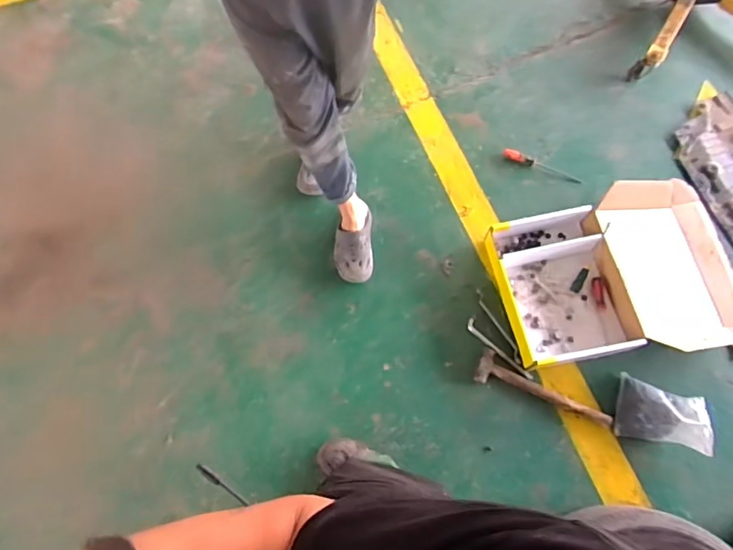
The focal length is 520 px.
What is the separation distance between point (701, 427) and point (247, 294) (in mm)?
1357

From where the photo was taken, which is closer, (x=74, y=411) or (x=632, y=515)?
(x=632, y=515)

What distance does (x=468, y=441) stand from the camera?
145.3 centimetres

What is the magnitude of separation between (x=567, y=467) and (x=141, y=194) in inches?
62.58

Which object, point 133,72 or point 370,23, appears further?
point 133,72

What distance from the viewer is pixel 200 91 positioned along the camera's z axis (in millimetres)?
1868

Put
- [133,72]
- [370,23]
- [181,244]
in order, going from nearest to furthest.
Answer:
[370,23], [181,244], [133,72]

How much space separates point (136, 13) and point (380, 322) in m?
1.529

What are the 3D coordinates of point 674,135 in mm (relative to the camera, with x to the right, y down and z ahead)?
(1102, -502, 1876)

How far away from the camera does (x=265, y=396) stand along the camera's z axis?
1464 millimetres

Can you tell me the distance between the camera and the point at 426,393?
149.1 cm

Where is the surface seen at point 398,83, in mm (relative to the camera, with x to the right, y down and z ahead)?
(119, -715, 1936)

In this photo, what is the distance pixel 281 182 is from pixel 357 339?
1.968 feet

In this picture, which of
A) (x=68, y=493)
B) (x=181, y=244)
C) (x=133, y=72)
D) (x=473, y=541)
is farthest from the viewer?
(x=133, y=72)

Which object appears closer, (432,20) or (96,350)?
(96,350)

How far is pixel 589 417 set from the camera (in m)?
1.461

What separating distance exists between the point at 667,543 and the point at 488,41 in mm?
1700

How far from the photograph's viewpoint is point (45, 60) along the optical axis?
1886 millimetres

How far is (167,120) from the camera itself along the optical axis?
183.8 cm

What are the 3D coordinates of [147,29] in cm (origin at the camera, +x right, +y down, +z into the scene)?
(-83.1, -93.2, 194.8)

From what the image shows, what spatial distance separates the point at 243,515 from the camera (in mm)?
376

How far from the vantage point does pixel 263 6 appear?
40.85 inches

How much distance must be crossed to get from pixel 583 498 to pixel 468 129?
3.947 ft
